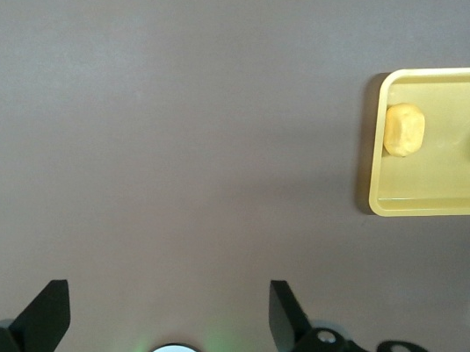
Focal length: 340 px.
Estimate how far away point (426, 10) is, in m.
0.56
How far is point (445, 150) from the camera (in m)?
0.62
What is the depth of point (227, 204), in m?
0.65
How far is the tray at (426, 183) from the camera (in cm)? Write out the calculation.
Actual span ≈ 26.2 cm
Opposite edges: (419, 69), (419, 215)
Span in the image = 215 − 69 = 146 px
Distance from the camera = focal length × actual span / span in the image = 340 × 26.2 / 146 = 61.0 cm
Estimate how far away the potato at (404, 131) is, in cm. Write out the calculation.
Actual span ≈ 9.2 cm
Opposite edges: (404, 104), (404, 156)
Span in the image = 156 − 104 = 52 px
Distance from the camera = focal length × actual span / span in the image = 340 × 9.2 / 52 = 60.2 cm
